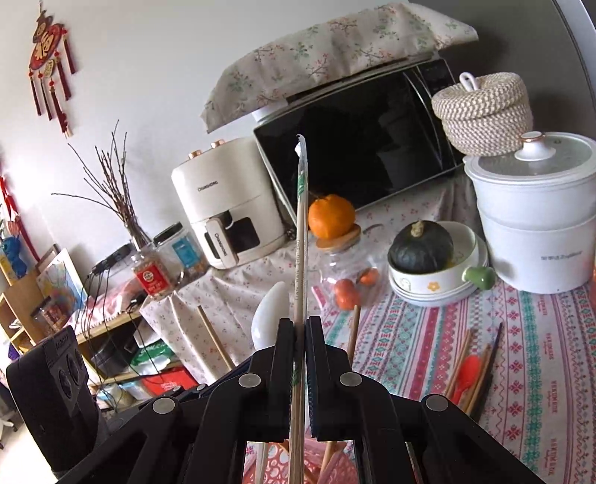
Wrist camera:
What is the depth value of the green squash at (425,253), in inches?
roughly 14.6 in

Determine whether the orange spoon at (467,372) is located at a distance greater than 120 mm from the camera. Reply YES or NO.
YES

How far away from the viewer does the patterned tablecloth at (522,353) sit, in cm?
roughly 23.5 cm

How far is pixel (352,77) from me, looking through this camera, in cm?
roughly 47.2 cm

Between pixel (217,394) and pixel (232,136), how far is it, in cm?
roughly 87.5 cm

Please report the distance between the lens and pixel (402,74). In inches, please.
roughly 17.9 in

